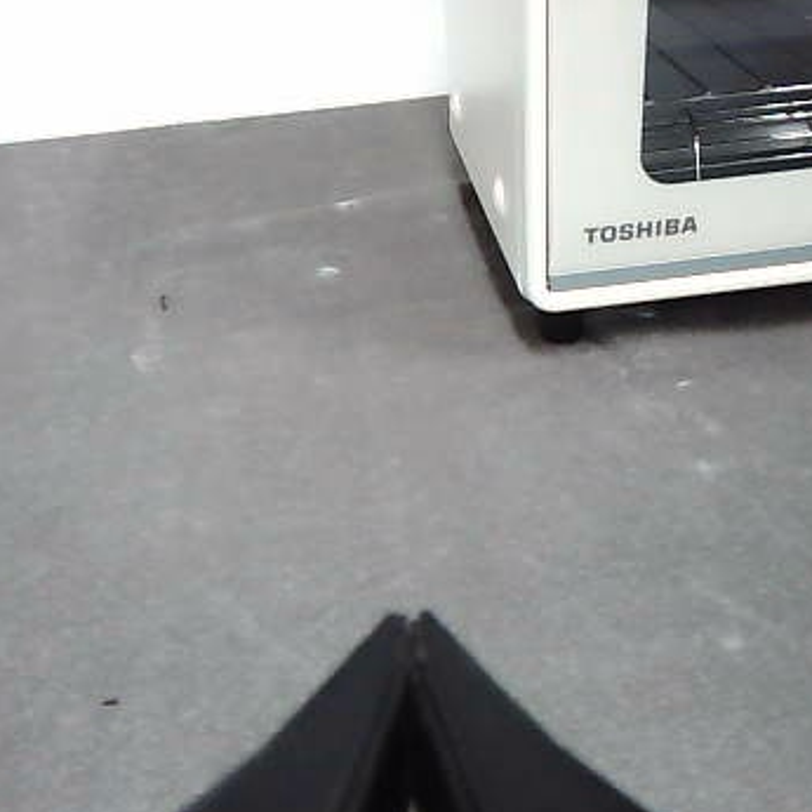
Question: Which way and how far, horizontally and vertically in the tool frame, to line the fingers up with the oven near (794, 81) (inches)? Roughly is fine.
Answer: right: 5 in / up: 2 in

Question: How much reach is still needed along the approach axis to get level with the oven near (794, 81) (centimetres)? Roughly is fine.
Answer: around 28 cm

